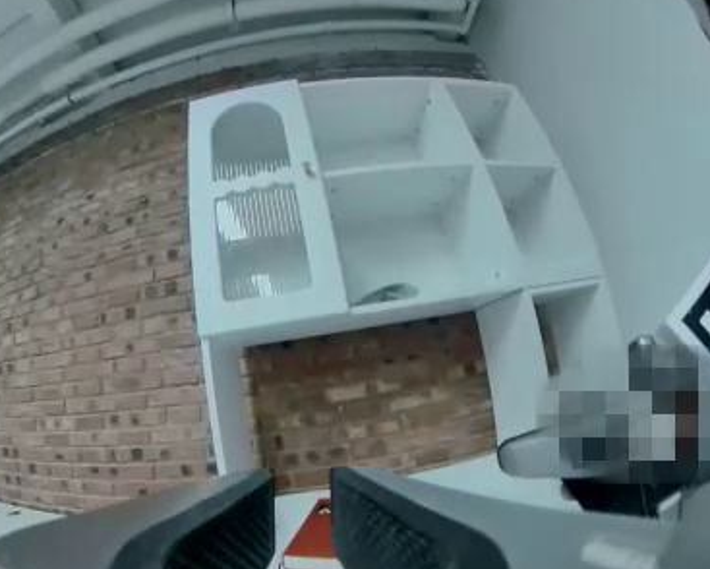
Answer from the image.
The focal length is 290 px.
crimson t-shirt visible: No.
red book in frame: Yes.
